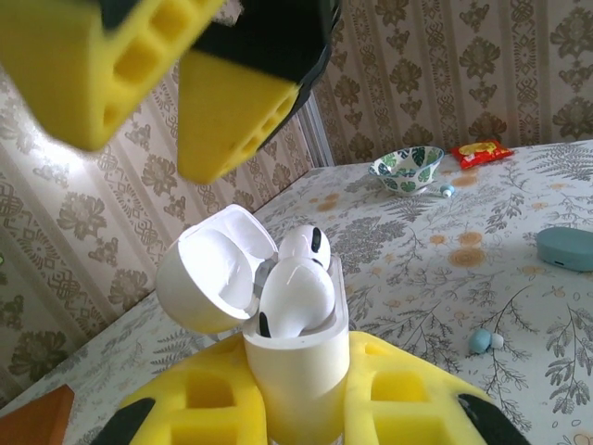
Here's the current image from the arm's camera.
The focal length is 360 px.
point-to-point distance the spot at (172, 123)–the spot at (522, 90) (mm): 628
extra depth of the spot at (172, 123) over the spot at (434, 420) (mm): 585
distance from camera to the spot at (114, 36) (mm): 68
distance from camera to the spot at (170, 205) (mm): 636
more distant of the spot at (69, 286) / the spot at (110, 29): spot at (69, 286)
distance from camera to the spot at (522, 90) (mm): 640
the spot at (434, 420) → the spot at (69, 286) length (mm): 580
